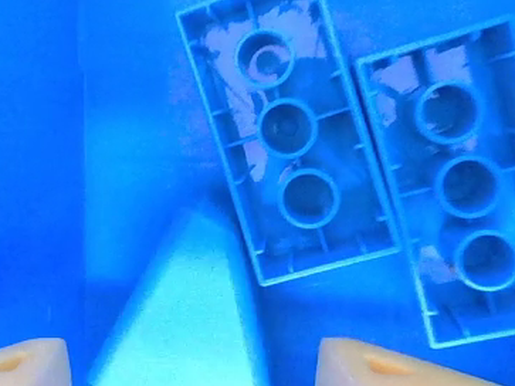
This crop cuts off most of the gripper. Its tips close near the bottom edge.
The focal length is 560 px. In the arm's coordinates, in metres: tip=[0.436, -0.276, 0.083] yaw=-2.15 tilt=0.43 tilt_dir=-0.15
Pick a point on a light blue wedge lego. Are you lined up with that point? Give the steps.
Light blue wedge lego: at (185, 351)
Spot straight below the gripper: (214, 318)
Offset right in the picture ≈ -0.007 m
Offset up in the picture ≈ -0.008 m
Picture right, in the arm's axes = (cos(yaw), sin(yaw)) = (cos(-2.15), sin(-2.15)) = (-0.547, -0.837)
Picture up, in the arm's axes = (-sin(yaw), cos(yaw)) = (0.837, -0.547)
Move = offset right * picture right + offset up * picture up = -0.007 * (-0.547, -0.837) + (-0.008) * (0.837, -0.547) = (-0.003, 0.010) m
Goal = tip + move = (0.436, -0.276) + (-0.003, 0.010) = (0.433, -0.266) m
Distance to move = sqrt((-0.003)^2 + 0.010^2) = 0.010 m
Lined up (within 0.02 m)? 0.010 < 0.02, so yes
